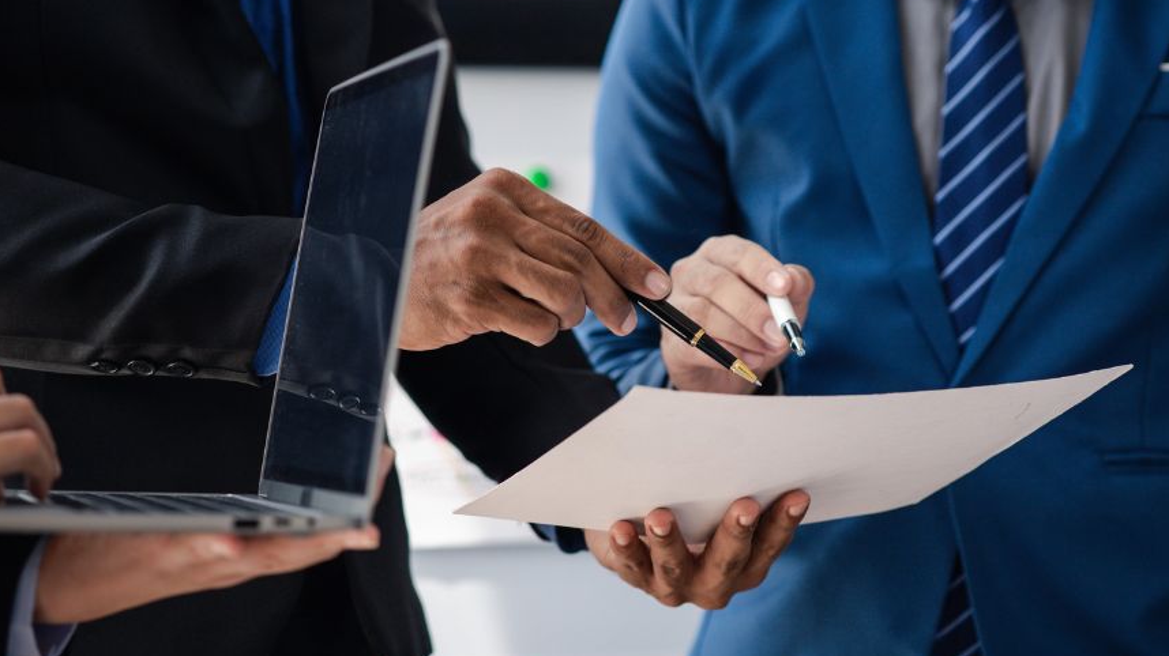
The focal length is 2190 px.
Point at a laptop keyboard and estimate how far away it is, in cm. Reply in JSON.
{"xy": [154, 501], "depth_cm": 115.2}
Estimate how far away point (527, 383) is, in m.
1.518
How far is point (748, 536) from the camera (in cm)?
136.8
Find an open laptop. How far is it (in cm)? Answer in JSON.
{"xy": [312, 340], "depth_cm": 120.5}
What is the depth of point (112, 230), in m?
1.236
